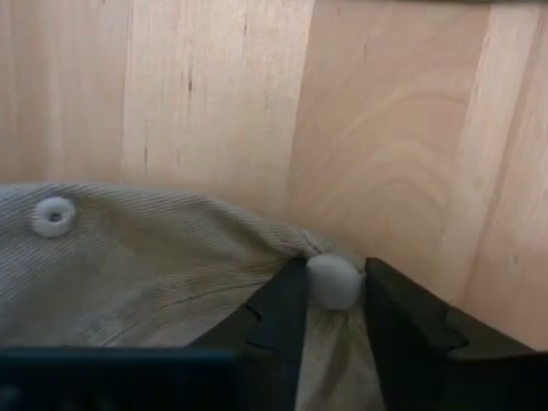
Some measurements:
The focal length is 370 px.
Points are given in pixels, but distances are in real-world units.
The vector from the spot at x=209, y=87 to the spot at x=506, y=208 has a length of 9.2 centimetres.
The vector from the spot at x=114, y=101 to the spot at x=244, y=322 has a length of 7.0 centimetres.
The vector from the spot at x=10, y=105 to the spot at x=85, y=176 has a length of 2.5 centimetres.
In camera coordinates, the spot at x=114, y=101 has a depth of 10.1 centimetres.
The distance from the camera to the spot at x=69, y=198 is 9.6 centimetres.
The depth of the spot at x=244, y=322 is 6.6 centimetres.
